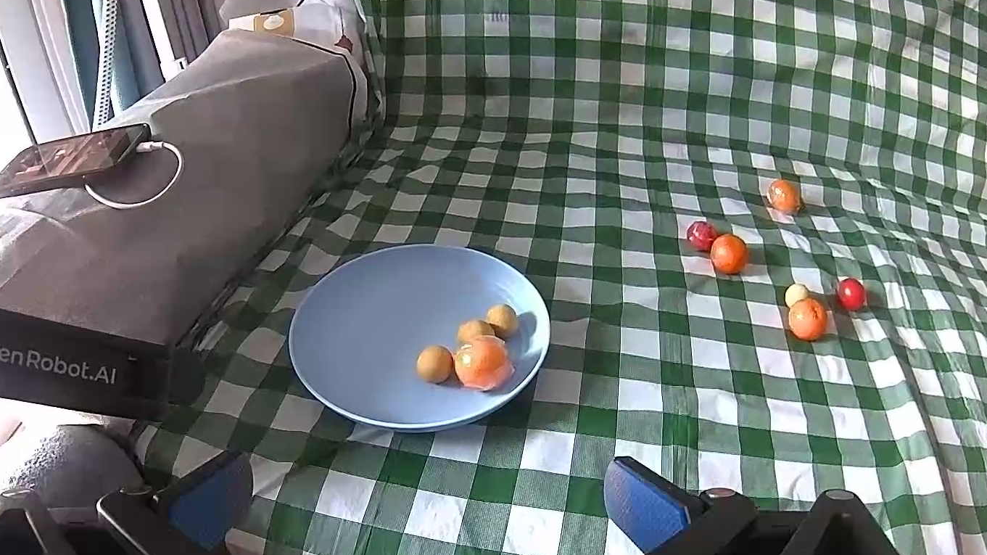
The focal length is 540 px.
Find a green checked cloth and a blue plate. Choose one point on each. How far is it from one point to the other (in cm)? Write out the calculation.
Green checked cloth: at (610, 39), depth ≈ 60.1 cm
Blue plate: at (360, 331), depth ≈ 42.8 cm
Offset across the image ≈ 47.4 cm
Depth offset = 60.1 - 42.8 = 17.3 cm
Distance = sqrt(offset across the image^2 + depth offset^2) = sqrt(47.4^2 + 17.3^2) = 50.5 cm
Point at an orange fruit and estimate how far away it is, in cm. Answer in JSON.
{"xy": [727, 252], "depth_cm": 44.2}
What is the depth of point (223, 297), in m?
0.467
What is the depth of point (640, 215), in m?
0.521
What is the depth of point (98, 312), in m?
0.324
